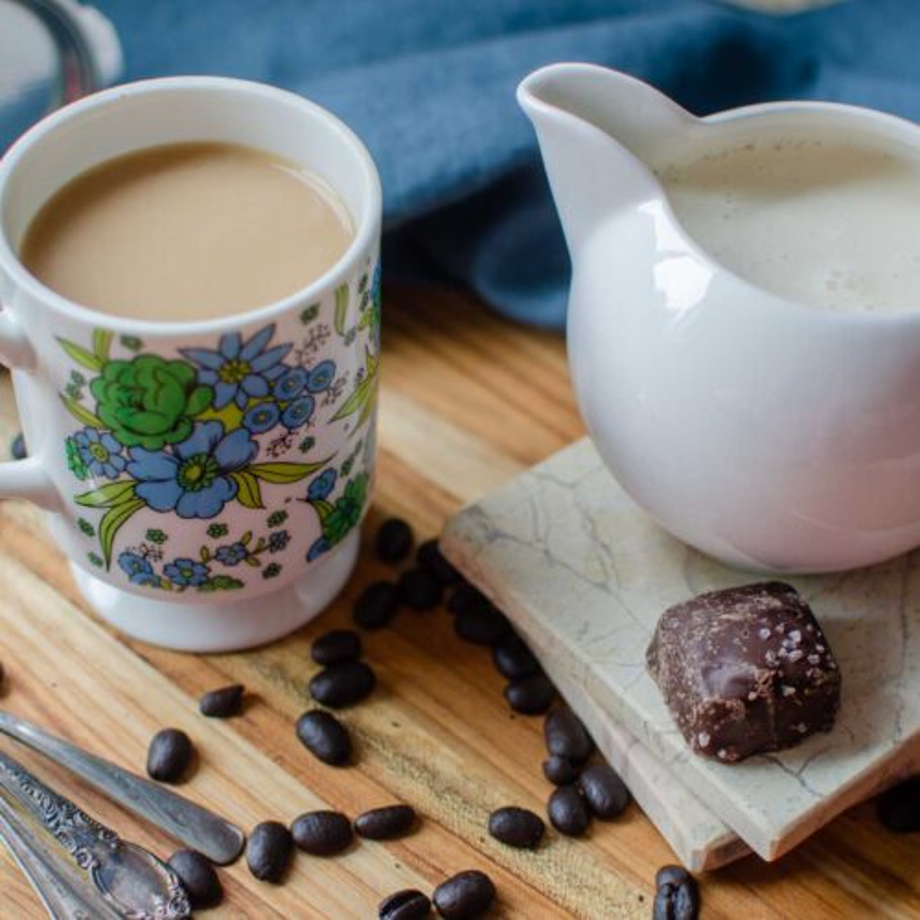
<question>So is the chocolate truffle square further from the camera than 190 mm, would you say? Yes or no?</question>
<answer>yes</answer>
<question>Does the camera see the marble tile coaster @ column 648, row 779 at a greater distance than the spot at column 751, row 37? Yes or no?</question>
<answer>no</answer>
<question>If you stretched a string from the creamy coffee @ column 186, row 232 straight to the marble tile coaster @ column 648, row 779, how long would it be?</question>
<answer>135 mm</answer>
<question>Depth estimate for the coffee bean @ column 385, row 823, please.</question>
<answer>450 mm</answer>
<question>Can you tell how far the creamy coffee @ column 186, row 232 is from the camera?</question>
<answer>446 mm</answer>
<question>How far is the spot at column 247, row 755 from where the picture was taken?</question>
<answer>467 mm</answer>
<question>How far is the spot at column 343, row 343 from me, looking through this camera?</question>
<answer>434 mm</answer>
